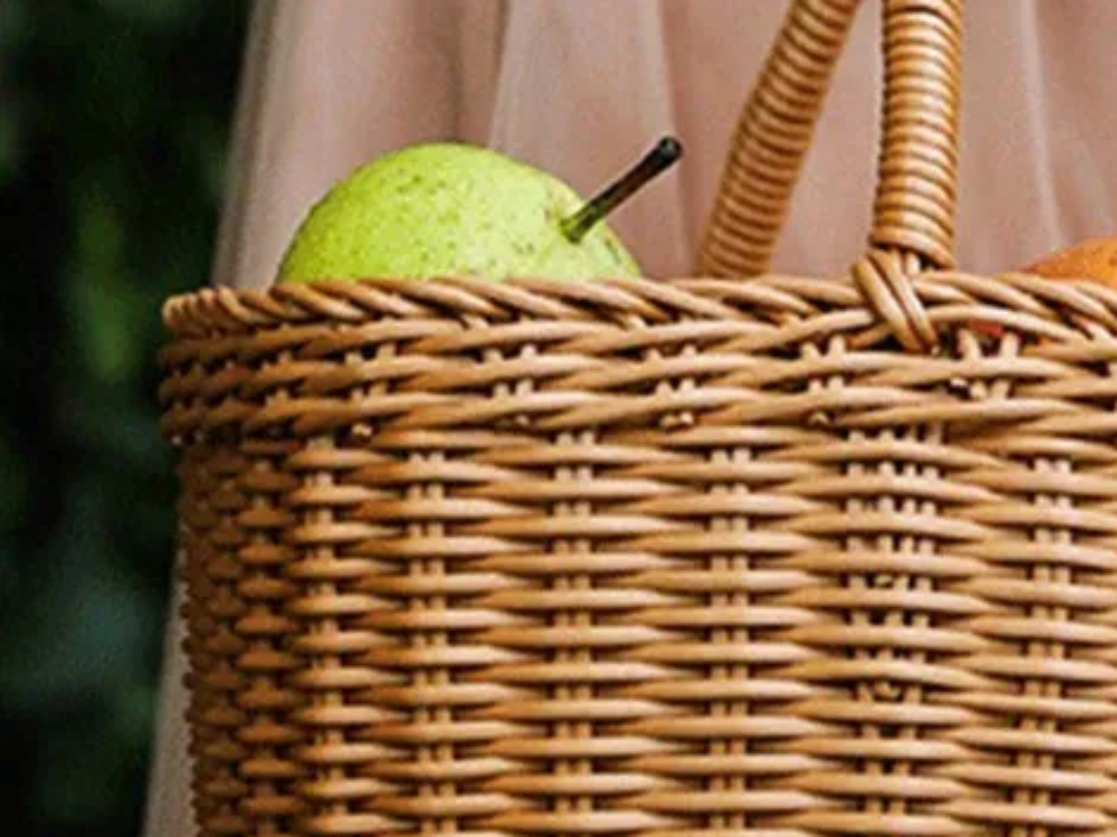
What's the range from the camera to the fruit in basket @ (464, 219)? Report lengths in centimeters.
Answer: Roughly 114.8 centimeters.
